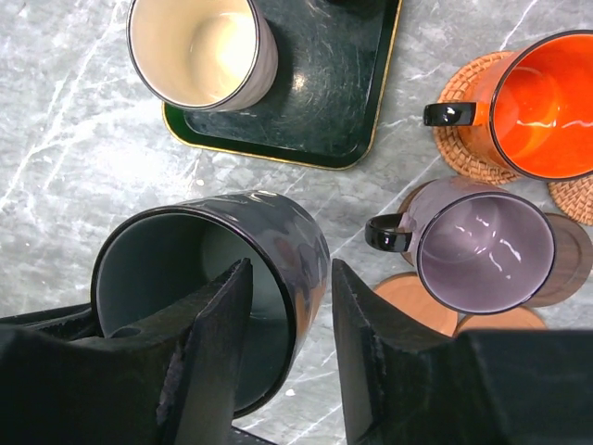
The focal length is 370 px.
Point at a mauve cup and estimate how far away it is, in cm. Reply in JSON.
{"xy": [480, 243], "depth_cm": 32.4}
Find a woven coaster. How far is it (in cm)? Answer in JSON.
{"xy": [458, 157], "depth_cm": 31.2}
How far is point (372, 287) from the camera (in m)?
0.356
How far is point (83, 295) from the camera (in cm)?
39.3
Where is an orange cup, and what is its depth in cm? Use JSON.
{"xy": [523, 118], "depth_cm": 29.4}
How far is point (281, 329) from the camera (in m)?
0.175
